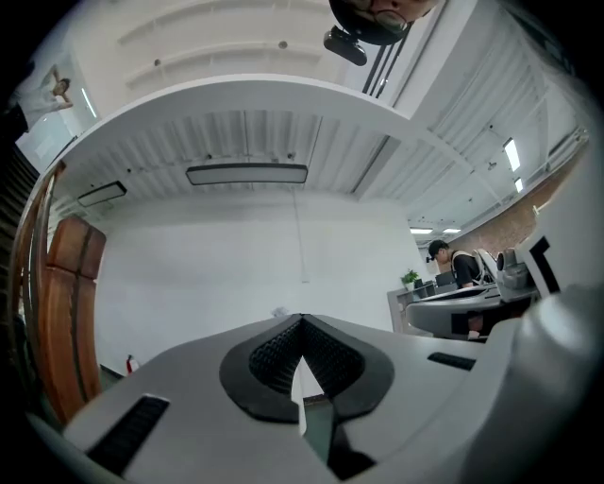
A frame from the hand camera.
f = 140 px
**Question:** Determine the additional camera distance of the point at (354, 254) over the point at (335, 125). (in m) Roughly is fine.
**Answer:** 0.6 metres

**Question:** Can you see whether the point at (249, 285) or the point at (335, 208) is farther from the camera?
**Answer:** The point at (335, 208)

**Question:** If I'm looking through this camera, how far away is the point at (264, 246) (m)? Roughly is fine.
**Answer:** 1.6 metres

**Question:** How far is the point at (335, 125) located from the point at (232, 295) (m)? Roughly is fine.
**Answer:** 2.0 metres

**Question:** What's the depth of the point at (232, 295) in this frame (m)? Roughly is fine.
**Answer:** 1.3 metres

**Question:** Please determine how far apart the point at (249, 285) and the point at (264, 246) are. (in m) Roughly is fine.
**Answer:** 0.5 metres

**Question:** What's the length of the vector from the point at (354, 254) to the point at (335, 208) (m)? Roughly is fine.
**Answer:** 0.7 metres

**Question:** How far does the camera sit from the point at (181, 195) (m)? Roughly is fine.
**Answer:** 1.7 metres

